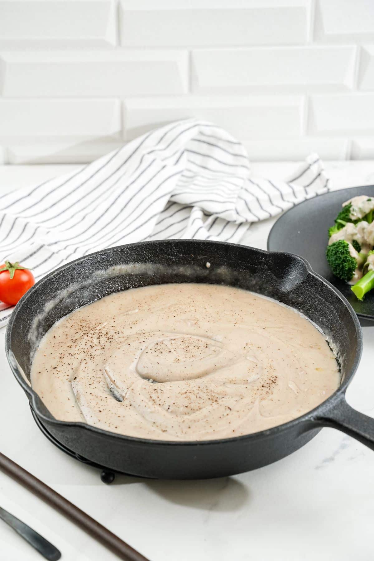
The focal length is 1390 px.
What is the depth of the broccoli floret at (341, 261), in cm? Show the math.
Endpoints: (333, 242), (350, 280)
Physical size ≈ 4.1 cm
Size in the image = √((350 − 333)² + (280 − 242)²) = 42 px
Depth = focal length × physical size ÷ size in the image = 1390 × 4.1 ÷ 42 = 135.7 cm
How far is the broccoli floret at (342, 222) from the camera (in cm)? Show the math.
Endpoints: (350, 203), (329, 237)
Physical size ≈ 4.0 cm
Size in the image = √((350 − 329)² + (237 − 203)²) = 40 px
Depth = focal length × physical size ÷ size in the image = 1390 × 4.0 ÷ 40 = 139.0 cm
